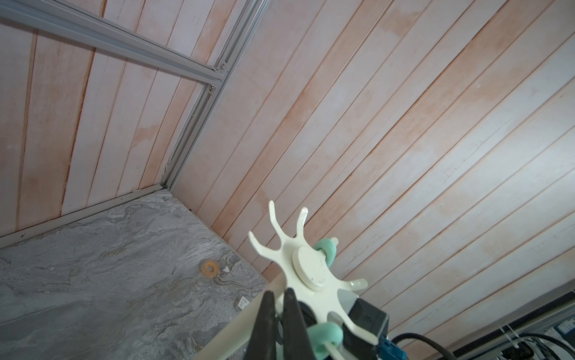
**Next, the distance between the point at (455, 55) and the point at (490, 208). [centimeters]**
approximately 35.9 cm

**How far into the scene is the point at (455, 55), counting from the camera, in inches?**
approximately 18.0 in

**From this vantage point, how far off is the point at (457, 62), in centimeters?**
approximately 46.1 cm

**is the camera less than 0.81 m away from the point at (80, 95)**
yes

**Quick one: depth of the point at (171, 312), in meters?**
approximately 0.421 m

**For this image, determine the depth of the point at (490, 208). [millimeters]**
approximately 508 mm

